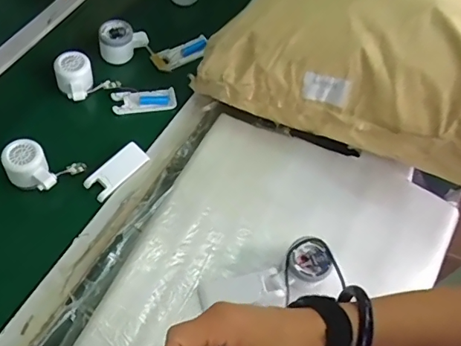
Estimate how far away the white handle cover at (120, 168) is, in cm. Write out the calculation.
Edge pixels: (86, 188), (136, 143)
True size ~ 10.1 cm
Size in pixels = sqrt((136 - 86)**2 + (188 - 143)**2) = 67 px
Focal length ~ 470 px
Depth = focal length * true size / size in pixels = 470 * 10.1 / 67 = 70.9 cm
